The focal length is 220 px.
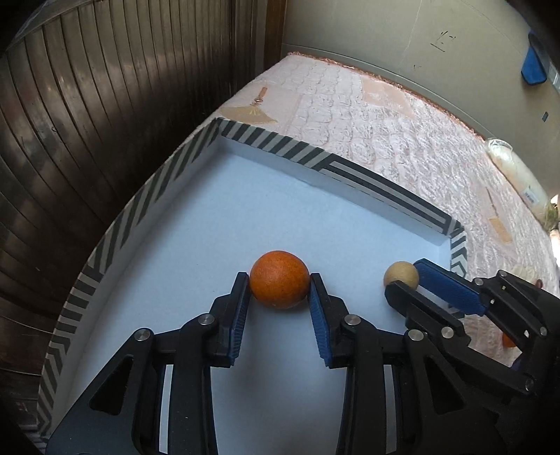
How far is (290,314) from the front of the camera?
0.404 ft

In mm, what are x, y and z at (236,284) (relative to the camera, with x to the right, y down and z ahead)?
(-21, 28, 106)

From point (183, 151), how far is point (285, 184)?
0.083m

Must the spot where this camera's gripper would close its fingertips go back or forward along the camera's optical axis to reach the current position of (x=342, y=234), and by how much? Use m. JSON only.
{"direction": "forward", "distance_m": 0.023}

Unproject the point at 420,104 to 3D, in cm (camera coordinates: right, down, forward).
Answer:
(30.2, -26.4, 32.5)

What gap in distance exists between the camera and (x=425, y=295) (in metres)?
0.131

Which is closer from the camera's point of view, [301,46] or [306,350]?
[306,350]

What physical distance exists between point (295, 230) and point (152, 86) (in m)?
0.295

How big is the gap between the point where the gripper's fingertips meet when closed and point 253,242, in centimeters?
3.3

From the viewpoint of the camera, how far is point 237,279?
0.367ft

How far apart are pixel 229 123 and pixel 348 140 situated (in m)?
0.133

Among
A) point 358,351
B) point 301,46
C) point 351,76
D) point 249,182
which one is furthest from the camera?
point 301,46

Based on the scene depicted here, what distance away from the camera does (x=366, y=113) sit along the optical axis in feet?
0.849

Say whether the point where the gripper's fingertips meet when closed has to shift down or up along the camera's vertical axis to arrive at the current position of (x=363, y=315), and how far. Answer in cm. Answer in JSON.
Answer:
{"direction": "down", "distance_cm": 2.2}

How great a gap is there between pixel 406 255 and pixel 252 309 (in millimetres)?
124

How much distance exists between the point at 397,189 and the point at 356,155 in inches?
3.24

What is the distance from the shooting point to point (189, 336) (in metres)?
0.067

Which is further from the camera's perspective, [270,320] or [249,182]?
[249,182]

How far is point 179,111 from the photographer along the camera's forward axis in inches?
12.29

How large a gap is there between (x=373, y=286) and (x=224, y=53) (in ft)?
1.664

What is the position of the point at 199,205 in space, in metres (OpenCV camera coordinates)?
(-0.058, -0.018, 0.154)

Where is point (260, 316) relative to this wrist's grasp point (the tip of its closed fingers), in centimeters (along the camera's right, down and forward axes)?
(-1.0, 1.7, -0.9)

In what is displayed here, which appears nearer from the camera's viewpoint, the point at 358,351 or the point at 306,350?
the point at 358,351

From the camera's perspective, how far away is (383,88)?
0.330m

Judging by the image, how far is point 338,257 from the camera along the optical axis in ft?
0.474

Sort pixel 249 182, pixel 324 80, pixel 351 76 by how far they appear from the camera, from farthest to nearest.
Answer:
pixel 351 76
pixel 324 80
pixel 249 182

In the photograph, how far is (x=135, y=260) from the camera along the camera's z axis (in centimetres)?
12.7
